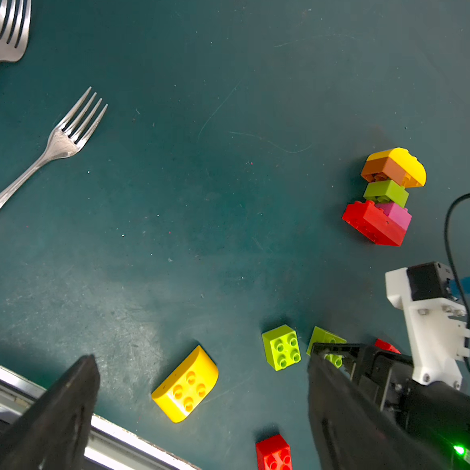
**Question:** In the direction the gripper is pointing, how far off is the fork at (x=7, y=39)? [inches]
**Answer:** 8.2 inches from the fingertips.

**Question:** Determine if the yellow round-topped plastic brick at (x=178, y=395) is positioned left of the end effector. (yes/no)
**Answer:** Yes

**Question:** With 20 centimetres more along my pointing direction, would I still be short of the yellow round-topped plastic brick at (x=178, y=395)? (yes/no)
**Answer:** No

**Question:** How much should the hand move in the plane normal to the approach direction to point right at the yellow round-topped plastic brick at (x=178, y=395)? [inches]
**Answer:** You'd move 1.0 inches to the left and 6.2 inches down.

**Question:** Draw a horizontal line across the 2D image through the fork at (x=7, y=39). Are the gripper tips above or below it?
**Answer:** The gripper tips appear below the fork at (x=7, y=39) in the 2D image.

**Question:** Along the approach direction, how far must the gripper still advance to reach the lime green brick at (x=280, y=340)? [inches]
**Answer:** Something like 5.3 inches.

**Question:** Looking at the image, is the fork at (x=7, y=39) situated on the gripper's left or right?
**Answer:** Left, no doubt.

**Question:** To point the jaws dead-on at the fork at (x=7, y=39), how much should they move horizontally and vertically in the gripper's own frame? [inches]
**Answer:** To center the fork at (x=7, y=39) on the tool axis, the gripper moves 6.7 inches to the left and 4.5 inches up.

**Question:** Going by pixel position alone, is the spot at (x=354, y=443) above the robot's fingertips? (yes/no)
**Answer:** No.

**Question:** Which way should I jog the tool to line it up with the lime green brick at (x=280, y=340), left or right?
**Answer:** Right, judging by the image.

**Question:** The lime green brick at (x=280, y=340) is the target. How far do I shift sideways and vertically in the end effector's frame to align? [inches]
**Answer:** The alignment correction needed for the lime green brick at (x=280, y=340) in the gripper's own frame is 3.1 inches to the right and 5.6 inches down.

